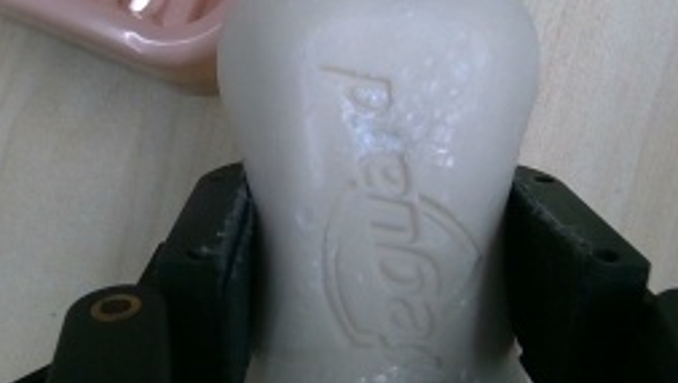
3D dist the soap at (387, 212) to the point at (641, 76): 0.11 meters
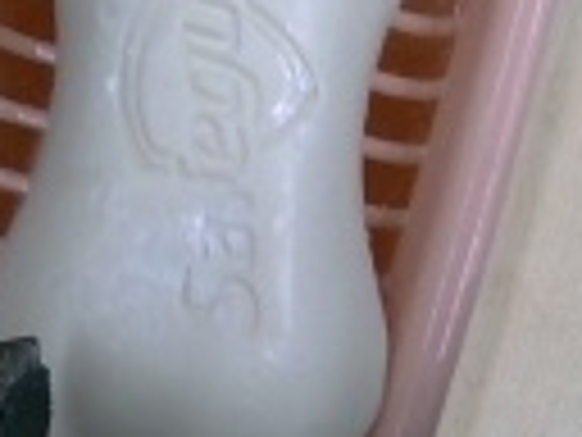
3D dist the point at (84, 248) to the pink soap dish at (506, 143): 0.06 meters
